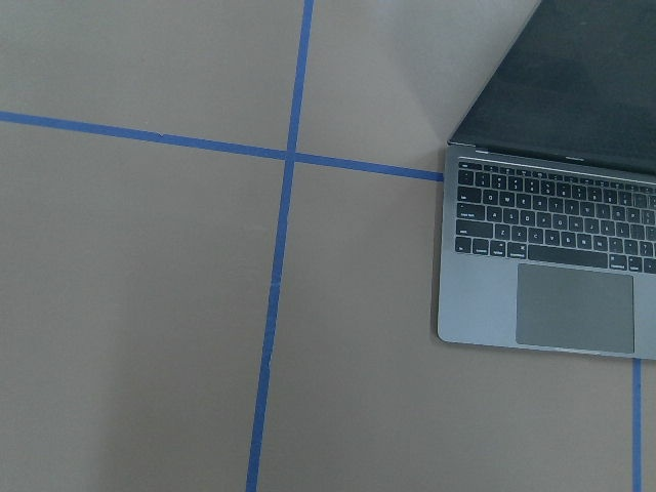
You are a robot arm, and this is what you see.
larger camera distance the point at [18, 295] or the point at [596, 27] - The point at [18, 295]
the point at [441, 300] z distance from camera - 49.5cm
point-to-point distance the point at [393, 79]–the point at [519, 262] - 24.6cm
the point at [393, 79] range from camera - 53.5cm
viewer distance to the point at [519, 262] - 51.1cm
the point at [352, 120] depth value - 52.2cm
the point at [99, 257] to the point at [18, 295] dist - 8.1cm
